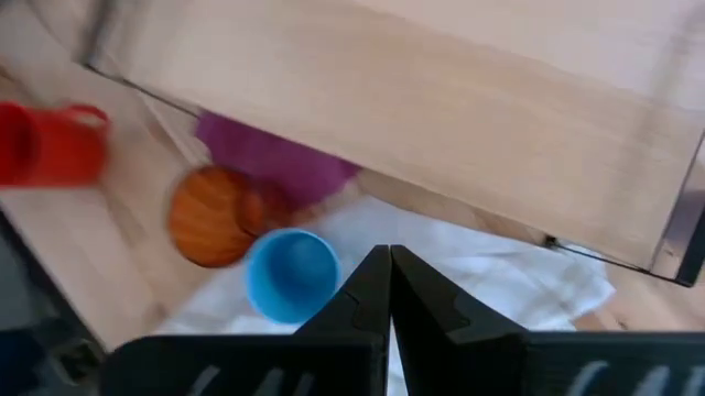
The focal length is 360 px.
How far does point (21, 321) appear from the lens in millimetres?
425

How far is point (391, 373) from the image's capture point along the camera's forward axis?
1.252 feet

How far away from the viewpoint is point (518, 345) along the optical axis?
0.038m

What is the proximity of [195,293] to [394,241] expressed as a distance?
241 millimetres

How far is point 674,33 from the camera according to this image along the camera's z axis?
23.0cm

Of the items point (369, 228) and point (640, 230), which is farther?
point (369, 228)

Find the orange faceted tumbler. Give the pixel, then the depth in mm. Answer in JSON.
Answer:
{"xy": [212, 216], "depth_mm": 362}

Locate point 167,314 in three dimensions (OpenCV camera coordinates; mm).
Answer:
(-227, 137, 419)

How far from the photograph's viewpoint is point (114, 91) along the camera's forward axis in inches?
16.94

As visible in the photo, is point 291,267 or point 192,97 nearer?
point 192,97

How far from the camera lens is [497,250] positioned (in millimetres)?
371

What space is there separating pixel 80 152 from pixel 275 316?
29.2 cm

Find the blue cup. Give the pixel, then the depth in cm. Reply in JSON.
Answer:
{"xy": [292, 276], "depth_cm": 35.8}

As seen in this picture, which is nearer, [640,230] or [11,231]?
[640,230]

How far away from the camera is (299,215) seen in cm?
40.4

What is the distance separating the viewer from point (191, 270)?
41.7cm

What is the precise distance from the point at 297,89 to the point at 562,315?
33.2 centimetres

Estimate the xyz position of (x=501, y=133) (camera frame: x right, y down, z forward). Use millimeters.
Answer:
(97, -44, 244)

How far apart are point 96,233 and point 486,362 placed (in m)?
0.513
